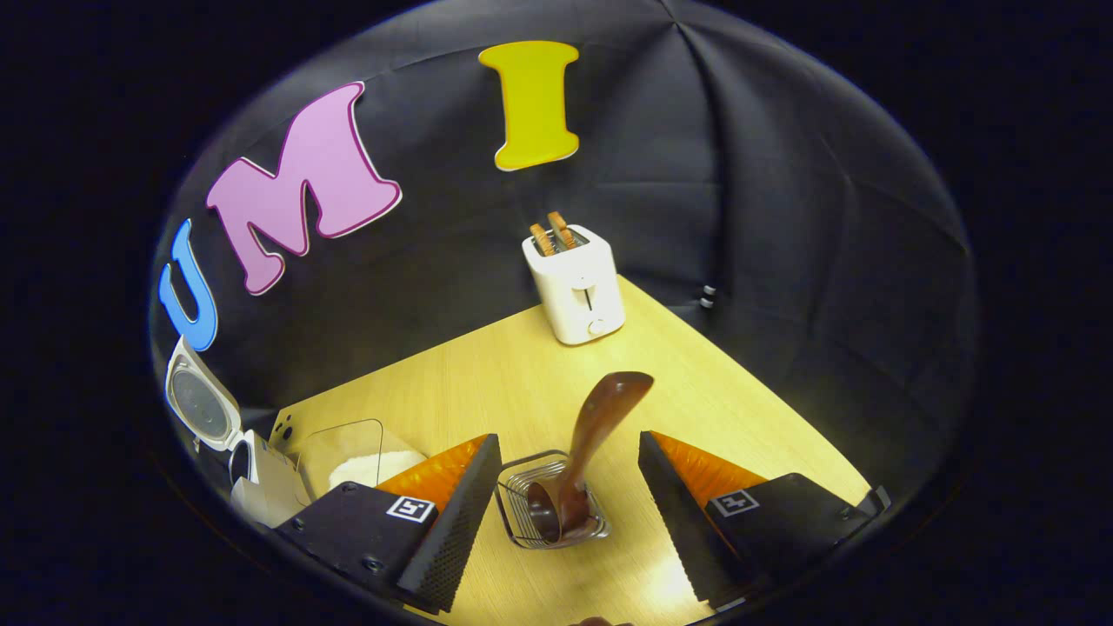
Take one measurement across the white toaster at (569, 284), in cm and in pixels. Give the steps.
True size: about 12.2 cm
Edges: (540, 296), (615, 268)
Size in pixels = sqrt((615 - 540)^2 + (296 - 268)^2) = 80 px
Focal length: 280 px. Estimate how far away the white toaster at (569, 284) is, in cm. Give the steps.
Depth = focal length * true size / size in pixels = 280 * 12.2 / 80 = 42.7 cm
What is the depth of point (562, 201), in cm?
48.6
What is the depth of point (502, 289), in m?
0.565
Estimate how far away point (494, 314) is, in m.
0.599
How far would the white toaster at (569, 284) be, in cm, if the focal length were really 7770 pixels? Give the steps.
Depth = focal length * true size / size in pixels = 7770 * 12.2 / 80 = 1184.9 cm
